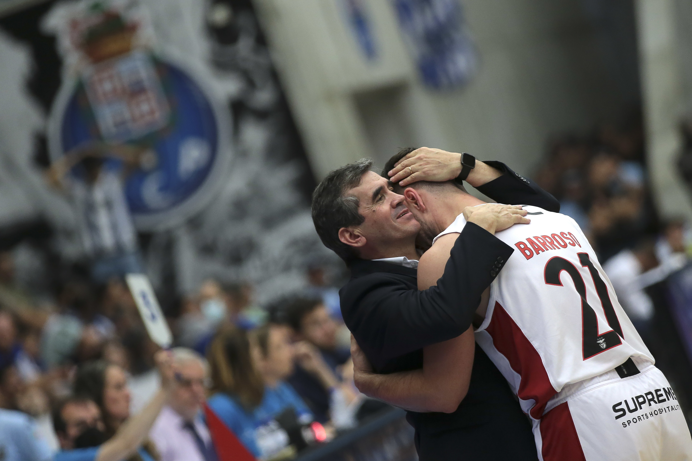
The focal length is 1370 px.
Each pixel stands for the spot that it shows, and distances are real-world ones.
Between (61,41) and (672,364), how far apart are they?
1293cm

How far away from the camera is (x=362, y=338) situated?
477cm

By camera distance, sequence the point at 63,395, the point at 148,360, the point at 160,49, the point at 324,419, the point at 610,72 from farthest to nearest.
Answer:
the point at 610,72 → the point at 160,49 → the point at 148,360 → the point at 324,419 → the point at 63,395

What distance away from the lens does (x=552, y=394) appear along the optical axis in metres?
4.65

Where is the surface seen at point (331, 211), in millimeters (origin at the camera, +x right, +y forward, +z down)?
(-53, 5195, -73)

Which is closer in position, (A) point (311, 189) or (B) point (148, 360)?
(B) point (148, 360)

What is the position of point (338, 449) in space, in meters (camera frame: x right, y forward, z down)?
(-0.04, 8.14, 1.30)

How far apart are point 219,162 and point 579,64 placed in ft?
61.0

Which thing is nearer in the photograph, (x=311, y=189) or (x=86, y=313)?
(x=86, y=313)

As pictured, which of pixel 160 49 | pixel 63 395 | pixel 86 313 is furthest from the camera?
pixel 160 49

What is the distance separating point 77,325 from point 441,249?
35.6 ft

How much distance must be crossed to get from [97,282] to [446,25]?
11.7 meters

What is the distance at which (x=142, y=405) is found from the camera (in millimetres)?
10117

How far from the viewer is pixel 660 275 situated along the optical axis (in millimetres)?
12414

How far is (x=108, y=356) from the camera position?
12.4 metres

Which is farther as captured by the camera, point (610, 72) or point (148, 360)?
point (610, 72)

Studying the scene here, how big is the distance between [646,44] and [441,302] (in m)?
19.7

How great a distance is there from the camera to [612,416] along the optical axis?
4555 mm

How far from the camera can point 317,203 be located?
530 centimetres

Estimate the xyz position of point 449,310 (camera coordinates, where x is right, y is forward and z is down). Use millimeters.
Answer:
(321, 4270, 247)

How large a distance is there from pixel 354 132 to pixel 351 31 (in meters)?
2.27

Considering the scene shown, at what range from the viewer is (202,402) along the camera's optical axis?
834 cm

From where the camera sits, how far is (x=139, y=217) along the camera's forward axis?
21.7 meters
